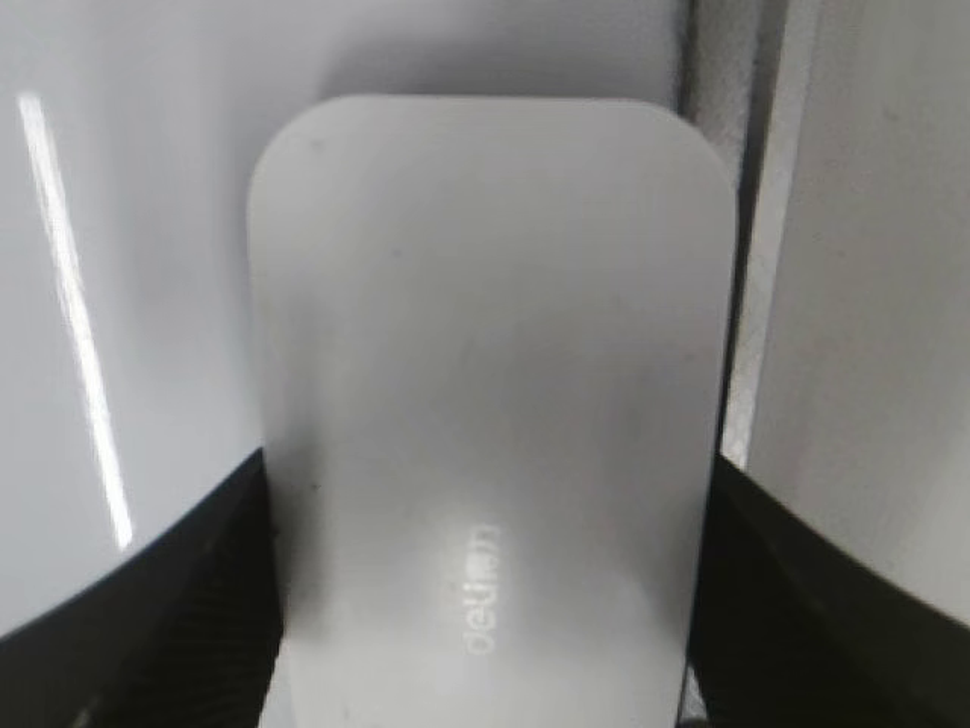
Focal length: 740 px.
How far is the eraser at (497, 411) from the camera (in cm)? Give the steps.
True size ≈ 6.0 cm
Opposite edges: (265, 411), (717, 411)
Size in pixels = 717 - 265 = 452 px
Distance from the camera = focal length * true size / size in pixels = 740 * 6.0 / 452 = 9.8 cm
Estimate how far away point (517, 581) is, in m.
0.104
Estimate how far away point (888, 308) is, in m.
0.137
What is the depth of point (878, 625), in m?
0.071
